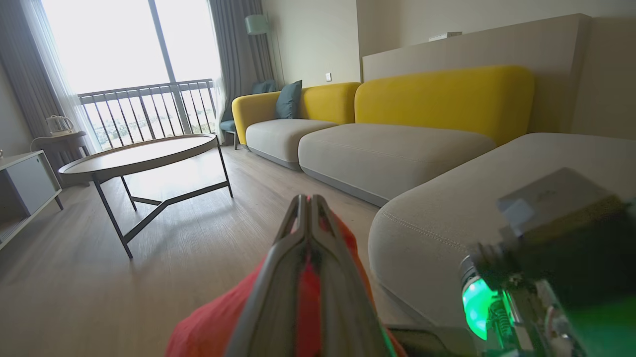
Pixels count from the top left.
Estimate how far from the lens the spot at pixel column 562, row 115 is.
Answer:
approx. 1149 millimeters
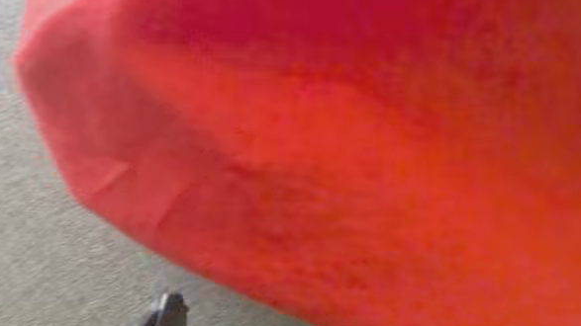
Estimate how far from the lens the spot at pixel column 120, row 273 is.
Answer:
approx. 126 millimeters
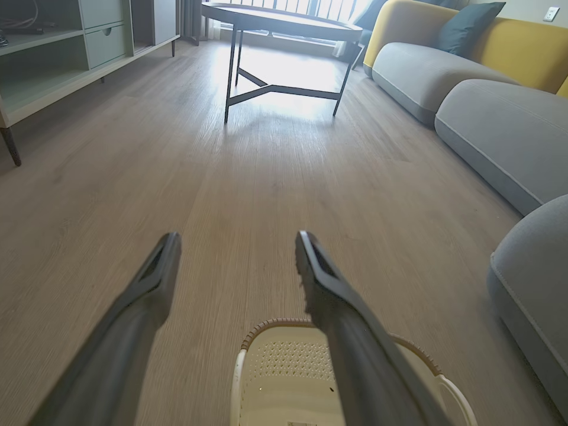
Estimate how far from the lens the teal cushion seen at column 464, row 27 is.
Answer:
approx. 2122 millimeters
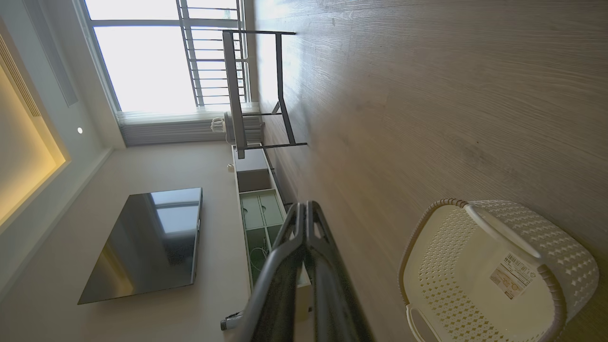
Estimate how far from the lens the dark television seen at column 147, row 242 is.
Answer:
approx. 1821 millimeters
